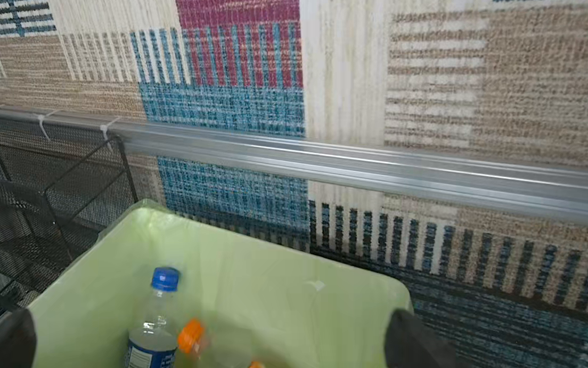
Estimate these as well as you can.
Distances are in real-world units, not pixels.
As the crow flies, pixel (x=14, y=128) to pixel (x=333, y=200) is 49.2 centimeters.
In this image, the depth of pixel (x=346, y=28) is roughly 31.7 centimeters.
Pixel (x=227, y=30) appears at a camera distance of 34.4 centimeters.
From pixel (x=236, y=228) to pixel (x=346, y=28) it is 28.1 centimeters.
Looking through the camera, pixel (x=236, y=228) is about 49.2 centimeters away.
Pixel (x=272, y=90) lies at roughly 36.9 centimeters from the camera.
